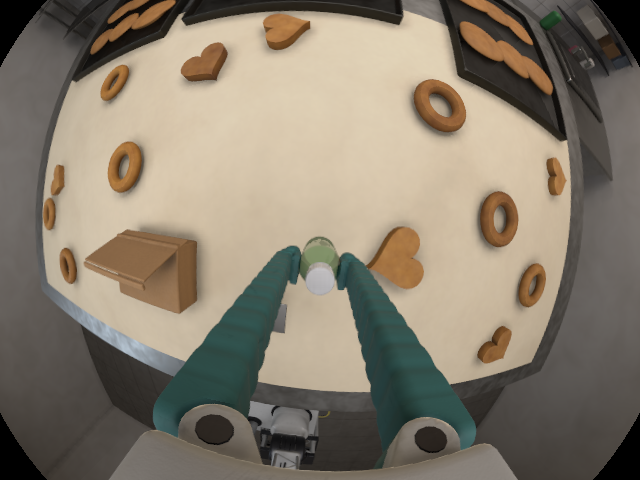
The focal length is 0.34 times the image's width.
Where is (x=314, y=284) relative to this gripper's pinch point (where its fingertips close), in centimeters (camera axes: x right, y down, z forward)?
(-0.4, 0.4, -9.8)

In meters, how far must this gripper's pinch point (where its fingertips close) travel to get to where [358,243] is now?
0.199

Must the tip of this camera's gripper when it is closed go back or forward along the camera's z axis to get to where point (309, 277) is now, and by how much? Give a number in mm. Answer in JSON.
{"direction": "back", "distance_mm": 99}

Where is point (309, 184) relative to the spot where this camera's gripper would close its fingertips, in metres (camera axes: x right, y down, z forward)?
(-0.021, -0.157, 0.162)

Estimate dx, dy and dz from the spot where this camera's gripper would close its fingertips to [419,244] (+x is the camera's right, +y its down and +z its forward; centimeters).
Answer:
(21.8, -2.8, 14.3)

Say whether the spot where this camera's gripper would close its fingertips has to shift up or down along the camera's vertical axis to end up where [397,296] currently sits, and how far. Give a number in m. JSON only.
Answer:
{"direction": "down", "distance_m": 0.098}

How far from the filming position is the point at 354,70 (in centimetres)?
43.0

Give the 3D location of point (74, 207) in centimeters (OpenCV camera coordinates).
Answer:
(-95.8, -12.7, 45.7)

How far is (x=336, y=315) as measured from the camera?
0.496m

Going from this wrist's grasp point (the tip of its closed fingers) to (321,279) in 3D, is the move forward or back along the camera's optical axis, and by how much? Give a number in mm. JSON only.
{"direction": "back", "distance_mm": 99}

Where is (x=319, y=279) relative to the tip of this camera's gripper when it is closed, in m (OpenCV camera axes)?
(0.001, -0.001, -0.099)

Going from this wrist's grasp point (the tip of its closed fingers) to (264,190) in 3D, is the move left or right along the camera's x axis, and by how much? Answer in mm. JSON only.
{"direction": "left", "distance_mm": 120}

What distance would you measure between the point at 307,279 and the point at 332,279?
0.077 ft

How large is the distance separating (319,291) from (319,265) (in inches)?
0.98

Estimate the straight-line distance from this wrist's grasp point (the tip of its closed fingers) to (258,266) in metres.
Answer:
0.229

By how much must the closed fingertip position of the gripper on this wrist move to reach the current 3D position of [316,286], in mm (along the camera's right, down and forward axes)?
(-2, 6, -98)

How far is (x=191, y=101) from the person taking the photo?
17.06 inches

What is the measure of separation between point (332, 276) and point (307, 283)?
0.96 inches

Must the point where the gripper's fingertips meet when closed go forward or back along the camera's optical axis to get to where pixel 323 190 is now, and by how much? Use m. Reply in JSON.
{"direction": "forward", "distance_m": 0.163}

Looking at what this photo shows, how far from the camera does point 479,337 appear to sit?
1.681 ft
